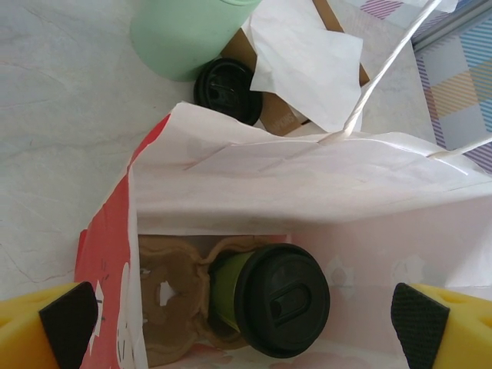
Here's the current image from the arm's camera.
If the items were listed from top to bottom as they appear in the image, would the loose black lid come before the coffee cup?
yes
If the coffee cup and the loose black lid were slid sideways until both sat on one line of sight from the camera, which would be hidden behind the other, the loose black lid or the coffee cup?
the loose black lid
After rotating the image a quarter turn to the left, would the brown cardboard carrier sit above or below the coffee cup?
below
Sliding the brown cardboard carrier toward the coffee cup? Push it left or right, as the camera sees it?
right
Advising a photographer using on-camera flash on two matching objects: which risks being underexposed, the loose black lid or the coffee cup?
the loose black lid
